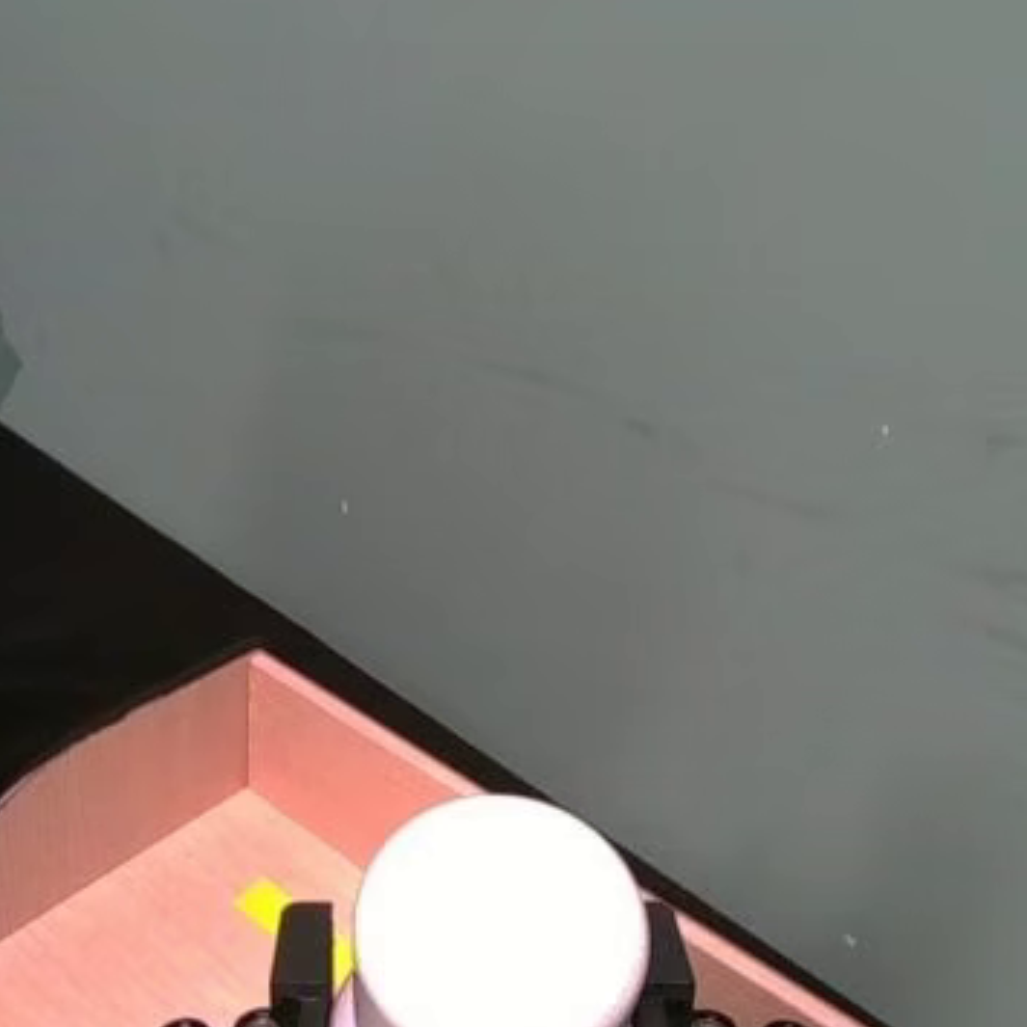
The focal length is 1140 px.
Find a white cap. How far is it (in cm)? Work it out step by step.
Pixel: (499, 918)
Endpoints: (357, 966), (646, 966)
Size in pixels = 646 - 357 = 289 px
True size: about 3.3 cm
Distance from the camera = focal length * true size / size in pixels = 1140 * 3.3 / 289 = 13.0 cm
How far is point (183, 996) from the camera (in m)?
0.306
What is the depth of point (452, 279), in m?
0.464
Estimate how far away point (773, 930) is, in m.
0.464
